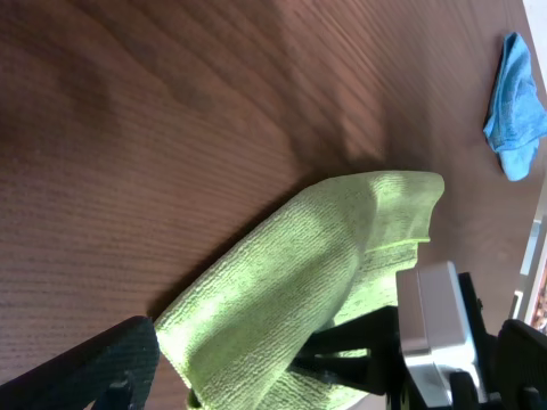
[request] Say how far the tool tip is from the green cloth seen at x=304, y=275.
[reply] 5.0 in
